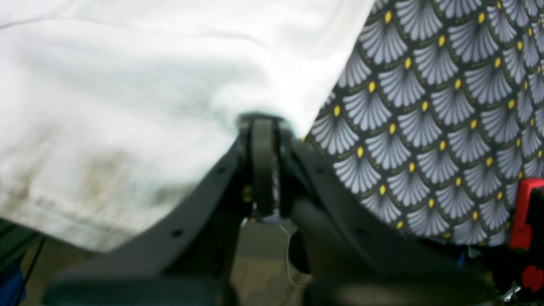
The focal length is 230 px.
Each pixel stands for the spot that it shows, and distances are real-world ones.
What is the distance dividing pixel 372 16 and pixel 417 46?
0.034 m

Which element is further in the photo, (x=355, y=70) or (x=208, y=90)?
(x=355, y=70)

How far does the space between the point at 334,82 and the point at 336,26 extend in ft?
0.097

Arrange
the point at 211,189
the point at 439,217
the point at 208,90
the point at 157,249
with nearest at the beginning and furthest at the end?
the point at 157,249
the point at 211,189
the point at 208,90
the point at 439,217

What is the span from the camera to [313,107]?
0.404 feet

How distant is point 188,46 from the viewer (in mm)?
106

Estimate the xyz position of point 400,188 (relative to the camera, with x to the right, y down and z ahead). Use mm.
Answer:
(84, 23, 152)

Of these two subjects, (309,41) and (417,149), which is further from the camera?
(417,149)

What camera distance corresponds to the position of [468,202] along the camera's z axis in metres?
0.162

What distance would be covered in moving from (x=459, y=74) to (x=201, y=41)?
0.155 meters

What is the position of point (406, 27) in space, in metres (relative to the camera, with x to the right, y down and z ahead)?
(0.079, -0.074, 0.136)

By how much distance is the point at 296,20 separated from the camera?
0.123 m

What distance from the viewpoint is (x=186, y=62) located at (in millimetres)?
107

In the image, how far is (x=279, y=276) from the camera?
3.281 ft

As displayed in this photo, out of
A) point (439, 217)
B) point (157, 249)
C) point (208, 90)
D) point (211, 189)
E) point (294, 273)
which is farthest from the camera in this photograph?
point (294, 273)

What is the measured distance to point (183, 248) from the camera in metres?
0.053

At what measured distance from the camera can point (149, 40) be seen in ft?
0.342

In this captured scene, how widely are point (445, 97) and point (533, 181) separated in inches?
3.81

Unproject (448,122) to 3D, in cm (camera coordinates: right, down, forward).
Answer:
(11.5, -2.0, 15.1)

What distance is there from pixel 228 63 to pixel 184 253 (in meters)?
0.087

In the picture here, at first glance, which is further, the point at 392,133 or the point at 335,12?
the point at 392,133

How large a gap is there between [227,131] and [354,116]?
0.077m

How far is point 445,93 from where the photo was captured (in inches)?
5.80
